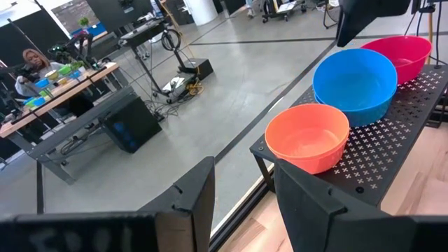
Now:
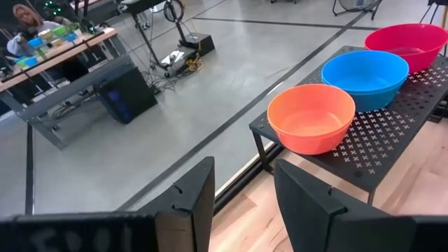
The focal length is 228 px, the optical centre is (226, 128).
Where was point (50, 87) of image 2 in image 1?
[57, 123]
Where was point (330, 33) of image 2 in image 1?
[324, 45]
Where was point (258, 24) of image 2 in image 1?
[253, 44]
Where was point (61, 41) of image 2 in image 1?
[66, 79]
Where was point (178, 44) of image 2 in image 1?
[178, 70]
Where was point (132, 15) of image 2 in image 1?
[132, 48]
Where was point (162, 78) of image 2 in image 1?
[164, 105]
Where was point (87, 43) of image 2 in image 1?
[91, 78]
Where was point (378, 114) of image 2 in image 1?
[374, 127]
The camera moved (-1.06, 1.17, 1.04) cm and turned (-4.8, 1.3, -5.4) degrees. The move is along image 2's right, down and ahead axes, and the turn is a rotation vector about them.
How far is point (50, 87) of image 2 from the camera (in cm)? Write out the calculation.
Same point in image 1: (57, 123)
Lens distortion: small
Without the rotation = (57, 123) rotated by (4.8, -1.3, 5.4) degrees = (50, 87)
Parallax in x = 50 - 50 = 0 px, too small to triangulate
Depth by eye ≈ 246.4 cm
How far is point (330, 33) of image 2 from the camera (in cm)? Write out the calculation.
Same point in image 1: (324, 45)
Lens distortion: small
Without the rotation = (324, 45) rotated by (4.8, -1.3, 5.4) degrees = (329, 33)
Parallax in x = 329 - 330 = -1 px, too small to triangulate
Depth by eye ≈ 273.3 cm
